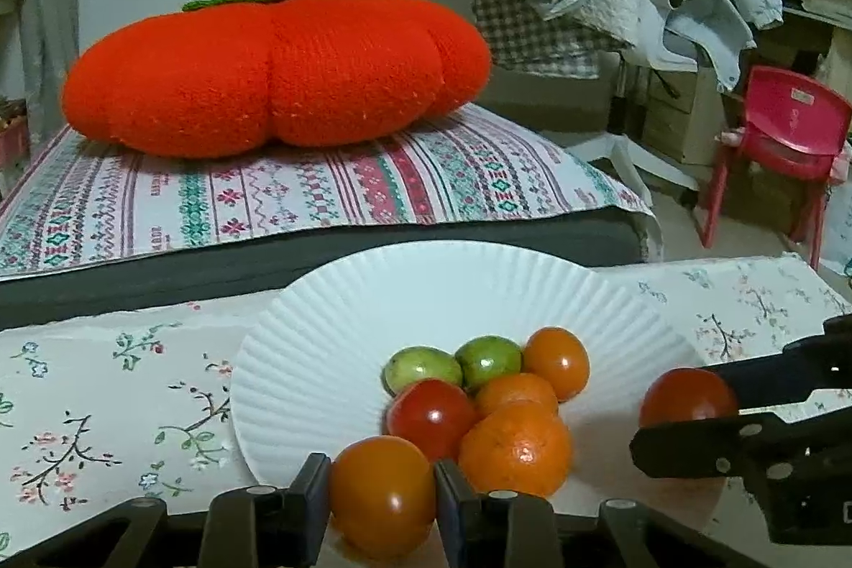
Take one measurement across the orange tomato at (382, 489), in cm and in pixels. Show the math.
True size ≈ 3.6 cm
Opposite edges: (382, 436), (382, 561)
Size in pixels = 561 - 436 = 125 px
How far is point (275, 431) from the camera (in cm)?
19.6
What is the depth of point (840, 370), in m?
0.139
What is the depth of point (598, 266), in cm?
42.0
